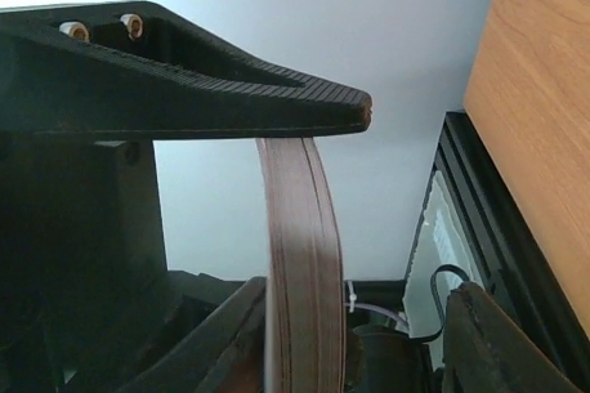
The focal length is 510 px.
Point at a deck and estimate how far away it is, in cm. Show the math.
Pixel: (302, 259)
Opposite edges: (267, 290), (343, 288)
Size in the image = √((343 - 267)² + (290 - 288)²) = 76 px
True size ≈ 1.3 cm
Depth = focal length × true size / size in the image = 510 × 1.3 / 76 = 8.7 cm
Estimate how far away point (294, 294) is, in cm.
8.3
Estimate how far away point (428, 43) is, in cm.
51.3
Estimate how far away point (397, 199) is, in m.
0.633
